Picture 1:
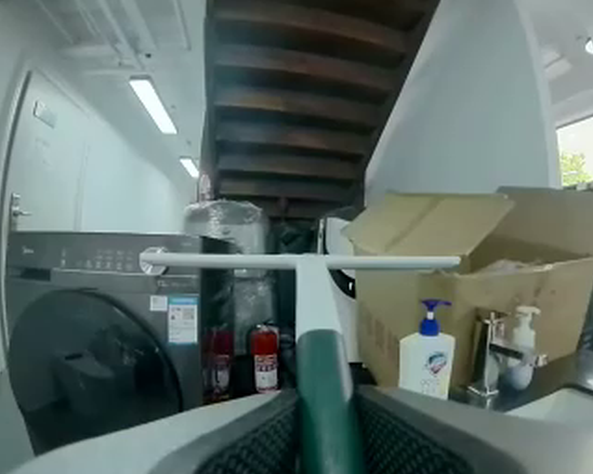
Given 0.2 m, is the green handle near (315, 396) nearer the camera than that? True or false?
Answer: True
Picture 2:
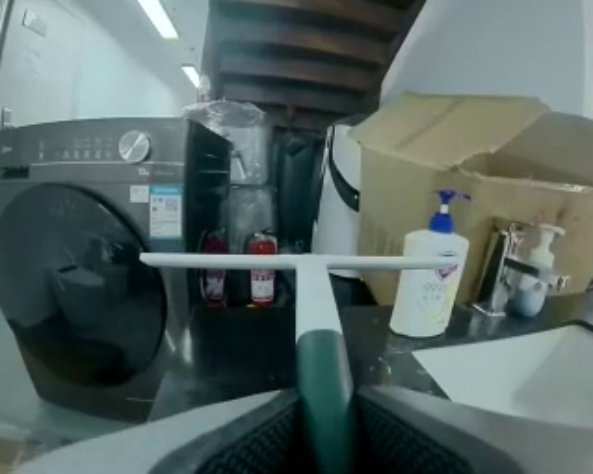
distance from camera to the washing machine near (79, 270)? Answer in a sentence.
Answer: The camera's distance to the washing machine near (79, 270) comes out to 0.53 m.
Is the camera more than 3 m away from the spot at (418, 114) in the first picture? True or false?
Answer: False
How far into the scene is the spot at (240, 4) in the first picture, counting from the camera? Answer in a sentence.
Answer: Judging by eye, the spot at (240, 4) in the first picture is 1.30 m from the camera.
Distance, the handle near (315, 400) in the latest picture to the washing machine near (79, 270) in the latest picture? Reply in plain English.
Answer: Straight-line distance, the handle near (315, 400) in the latest picture to the washing machine near (79, 270) in the latest picture: 0.64 m.
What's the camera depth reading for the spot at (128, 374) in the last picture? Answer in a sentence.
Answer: Judging by eye, the spot at (128, 374) in the last picture is 0.59 m from the camera.
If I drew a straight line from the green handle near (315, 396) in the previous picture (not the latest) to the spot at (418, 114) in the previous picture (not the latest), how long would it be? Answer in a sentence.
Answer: A string stretched from the green handle near (315, 396) in the previous picture (not the latest) to the spot at (418, 114) in the previous picture (not the latest) would measure 2.01 m.
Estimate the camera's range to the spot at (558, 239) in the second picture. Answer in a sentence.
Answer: The camera's distance to the spot at (558, 239) in the second picture comes out to 0.43 m.
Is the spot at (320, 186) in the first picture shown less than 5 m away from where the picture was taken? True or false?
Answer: True
